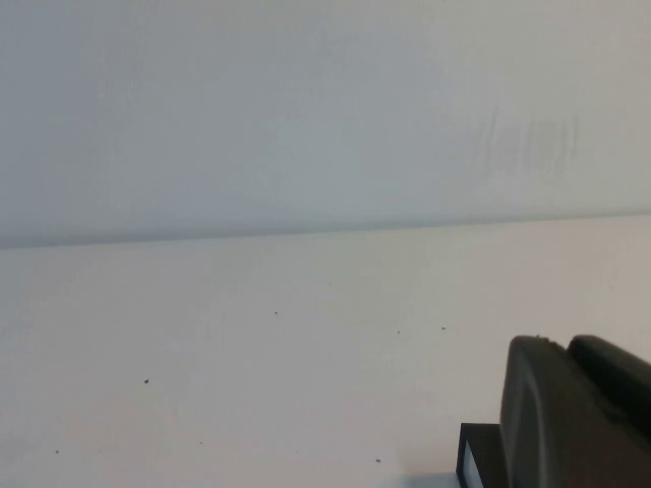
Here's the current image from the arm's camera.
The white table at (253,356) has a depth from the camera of 556 mm.
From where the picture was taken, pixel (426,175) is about 828 mm away.
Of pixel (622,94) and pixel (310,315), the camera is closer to pixel (310,315).
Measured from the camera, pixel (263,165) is 802 mm away.
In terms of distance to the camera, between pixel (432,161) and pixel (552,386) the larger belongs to pixel (432,161).
